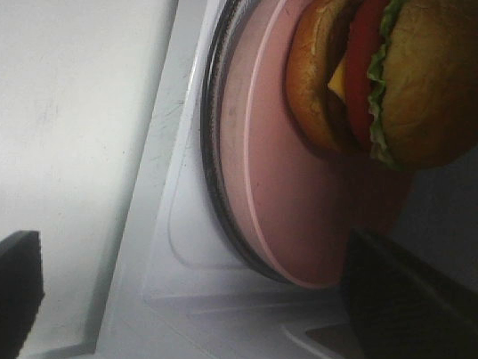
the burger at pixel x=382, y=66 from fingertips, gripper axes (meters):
0.103 to the right, 0.027 up, 0.134 forward
